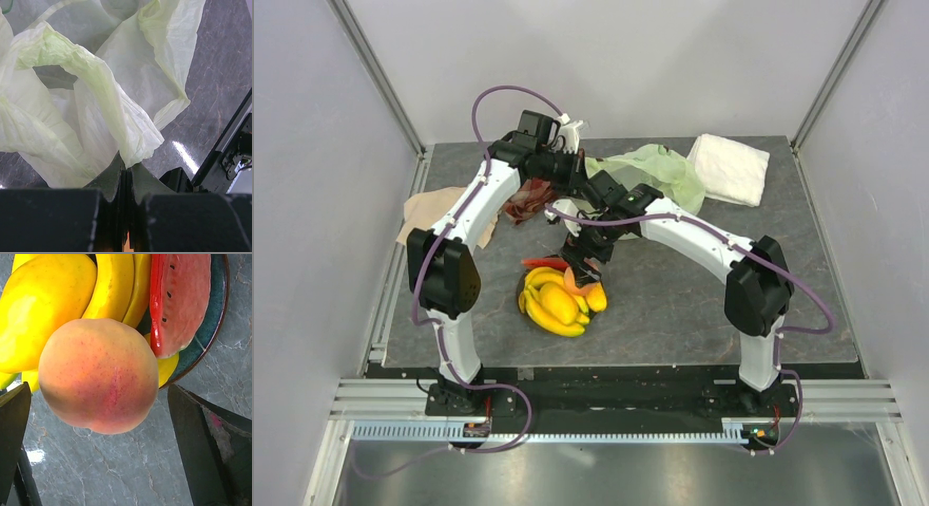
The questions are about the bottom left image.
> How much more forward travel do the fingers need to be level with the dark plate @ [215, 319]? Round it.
Something like 0.08 meters.
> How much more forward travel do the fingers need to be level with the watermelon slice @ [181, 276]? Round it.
Something like 0.08 meters.
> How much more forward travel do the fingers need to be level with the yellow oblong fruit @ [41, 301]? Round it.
Something like 0.06 meters.
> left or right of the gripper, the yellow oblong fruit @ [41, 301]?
Left!
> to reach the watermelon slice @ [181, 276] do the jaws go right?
yes
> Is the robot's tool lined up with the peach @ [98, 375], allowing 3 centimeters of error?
yes
